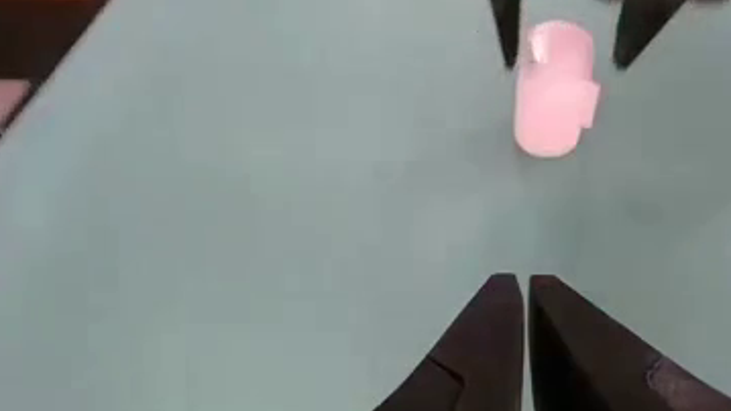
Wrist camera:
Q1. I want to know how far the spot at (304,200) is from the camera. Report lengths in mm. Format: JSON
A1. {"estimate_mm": 317}

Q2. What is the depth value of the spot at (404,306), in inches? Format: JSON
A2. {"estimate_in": 10.9}

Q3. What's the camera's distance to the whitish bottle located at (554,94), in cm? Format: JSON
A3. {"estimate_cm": 28.0}

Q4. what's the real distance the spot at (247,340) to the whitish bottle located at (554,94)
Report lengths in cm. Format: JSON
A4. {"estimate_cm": 16.4}

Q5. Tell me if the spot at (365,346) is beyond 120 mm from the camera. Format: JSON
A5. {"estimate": true}

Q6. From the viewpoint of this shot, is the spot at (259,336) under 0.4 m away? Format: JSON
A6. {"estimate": true}

